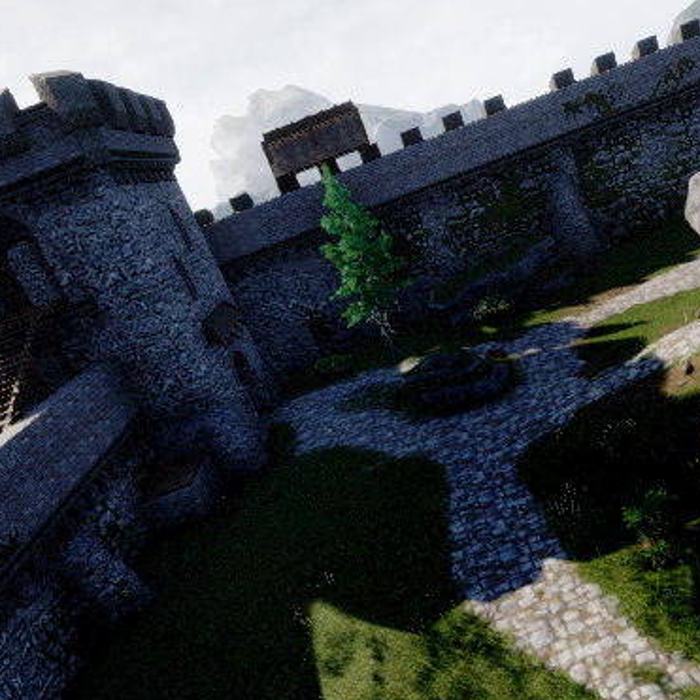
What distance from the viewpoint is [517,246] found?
35.4 meters

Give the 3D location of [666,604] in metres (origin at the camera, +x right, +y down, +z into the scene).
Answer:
(6.55, 5.25, 11.76)

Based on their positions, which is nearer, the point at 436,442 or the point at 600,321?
the point at 436,442

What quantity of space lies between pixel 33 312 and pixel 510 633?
67.8ft

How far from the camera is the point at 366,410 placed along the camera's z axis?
2833 centimetres

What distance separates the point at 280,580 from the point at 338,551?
1.98 metres

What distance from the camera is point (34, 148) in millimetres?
23971

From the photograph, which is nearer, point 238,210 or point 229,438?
point 229,438

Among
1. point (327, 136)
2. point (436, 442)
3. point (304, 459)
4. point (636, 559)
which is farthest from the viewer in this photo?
point (327, 136)

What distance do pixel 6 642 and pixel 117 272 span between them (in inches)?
558

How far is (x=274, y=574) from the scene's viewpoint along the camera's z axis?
19.0 m

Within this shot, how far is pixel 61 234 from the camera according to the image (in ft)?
83.3

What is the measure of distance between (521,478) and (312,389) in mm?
18099

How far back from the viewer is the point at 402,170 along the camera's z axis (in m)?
37.5

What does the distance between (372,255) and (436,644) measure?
2143 cm

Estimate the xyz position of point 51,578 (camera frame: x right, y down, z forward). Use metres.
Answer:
(-8.80, 6.85, 18.98)

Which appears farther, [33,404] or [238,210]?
[238,210]

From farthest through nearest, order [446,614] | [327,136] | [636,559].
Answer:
[327,136] → [446,614] → [636,559]

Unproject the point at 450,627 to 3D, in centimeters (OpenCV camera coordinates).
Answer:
(237, 644, 1375)

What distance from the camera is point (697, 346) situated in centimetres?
1634

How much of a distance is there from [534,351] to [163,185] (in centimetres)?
1992

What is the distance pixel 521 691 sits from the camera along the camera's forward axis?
11.9 metres

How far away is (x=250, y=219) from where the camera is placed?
3847 cm
